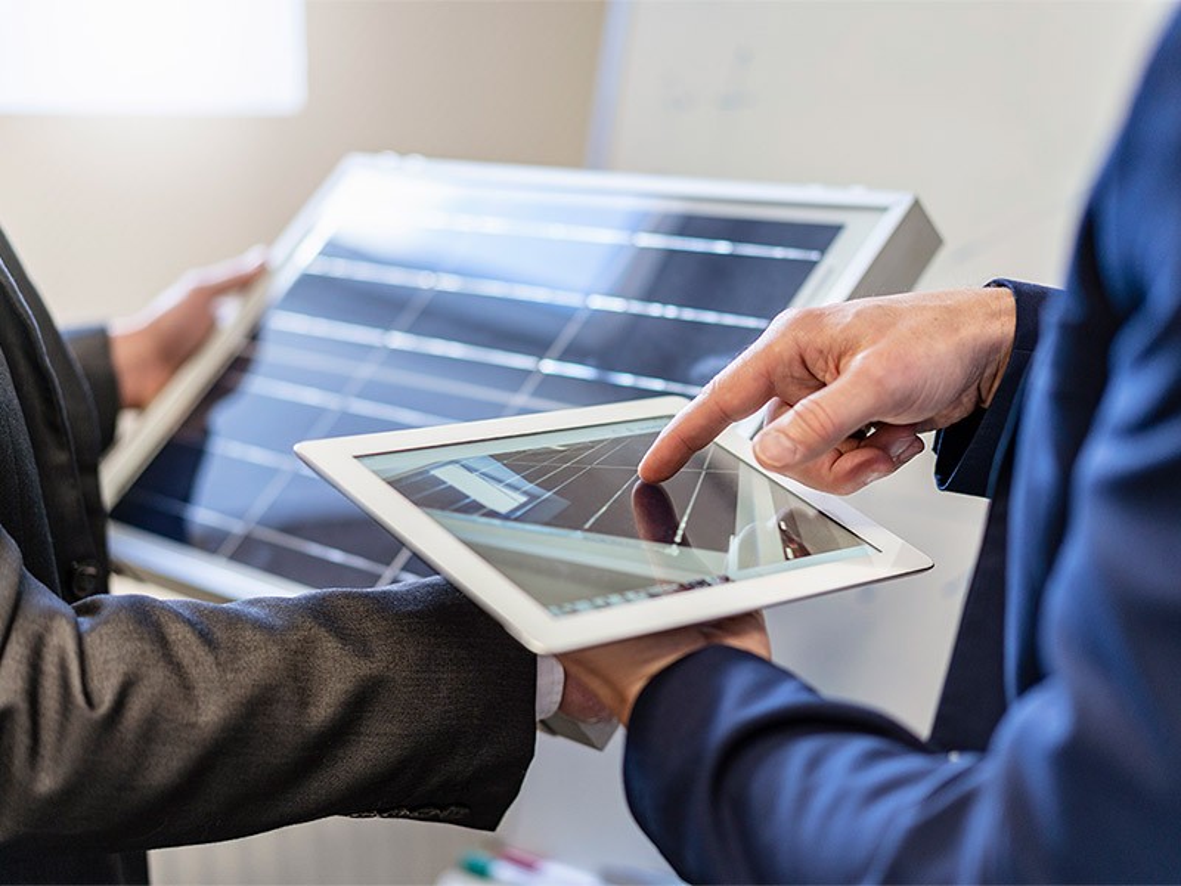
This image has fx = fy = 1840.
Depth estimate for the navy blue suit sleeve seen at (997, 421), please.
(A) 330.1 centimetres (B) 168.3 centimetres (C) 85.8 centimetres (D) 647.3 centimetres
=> (C) 85.8 centimetres
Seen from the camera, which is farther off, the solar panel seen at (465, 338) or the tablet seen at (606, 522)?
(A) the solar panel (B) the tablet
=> (A) the solar panel
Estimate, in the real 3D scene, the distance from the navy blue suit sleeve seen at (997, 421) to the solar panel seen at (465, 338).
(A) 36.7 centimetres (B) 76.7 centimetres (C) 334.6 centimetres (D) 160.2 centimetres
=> (A) 36.7 centimetres
